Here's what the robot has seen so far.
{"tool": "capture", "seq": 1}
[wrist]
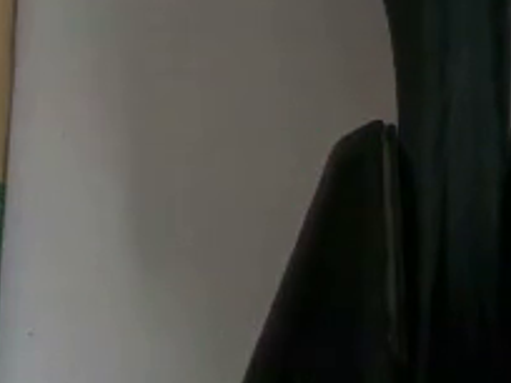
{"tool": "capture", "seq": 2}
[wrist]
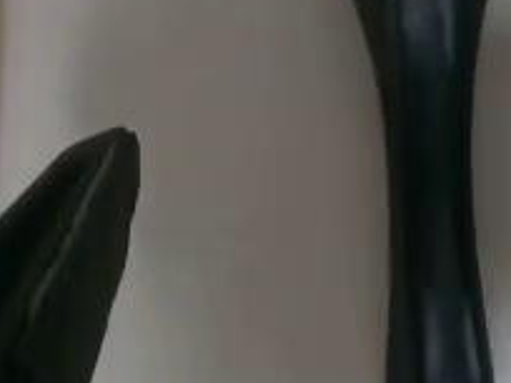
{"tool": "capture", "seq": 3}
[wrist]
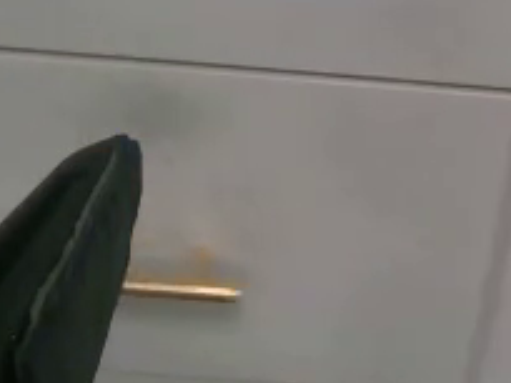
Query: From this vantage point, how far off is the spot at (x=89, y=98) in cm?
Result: Approx. 36.9 centimeters
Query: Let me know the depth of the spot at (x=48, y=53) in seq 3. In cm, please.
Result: Approx. 35.9 centimeters
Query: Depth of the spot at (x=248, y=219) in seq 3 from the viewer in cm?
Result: Approx. 40.6 centimeters
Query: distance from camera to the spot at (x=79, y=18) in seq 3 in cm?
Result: Approx. 34.2 centimeters
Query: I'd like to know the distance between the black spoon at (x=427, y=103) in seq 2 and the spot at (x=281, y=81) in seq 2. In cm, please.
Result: Approx. 3.5 centimeters
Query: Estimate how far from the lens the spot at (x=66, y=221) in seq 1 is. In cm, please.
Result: Approx. 17.4 centimeters
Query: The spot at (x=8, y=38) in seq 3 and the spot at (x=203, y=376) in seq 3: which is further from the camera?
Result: The spot at (x=203, y=376) in seq 3
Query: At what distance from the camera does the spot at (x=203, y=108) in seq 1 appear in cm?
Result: Approx. 16.9 centimeters
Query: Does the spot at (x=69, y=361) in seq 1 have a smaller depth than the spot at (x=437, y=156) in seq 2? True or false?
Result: False
